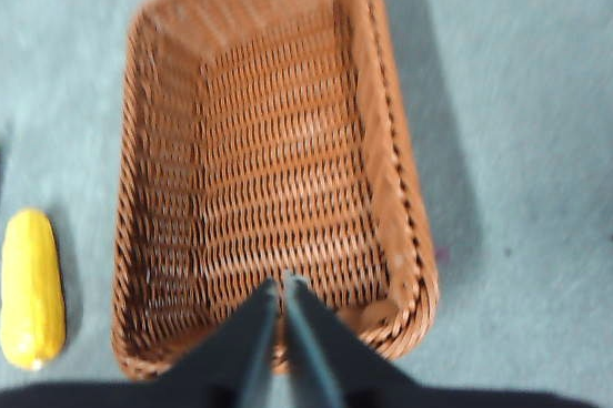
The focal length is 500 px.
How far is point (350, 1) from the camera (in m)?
0.348
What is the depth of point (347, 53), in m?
0.363
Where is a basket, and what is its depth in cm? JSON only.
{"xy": [268, 164], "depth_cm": 35.8}
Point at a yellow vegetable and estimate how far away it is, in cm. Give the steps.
Position in the image: (32, 328)
Endpoints: (32, 210), (32, 369)
Size in the image = 369 - 210 = 159 px
True size ≈ 12.9 cm
Depth = focal length * true size / size in the image = 500 * 12.9 / 159 = 40.6 cm
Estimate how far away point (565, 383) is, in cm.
25.0
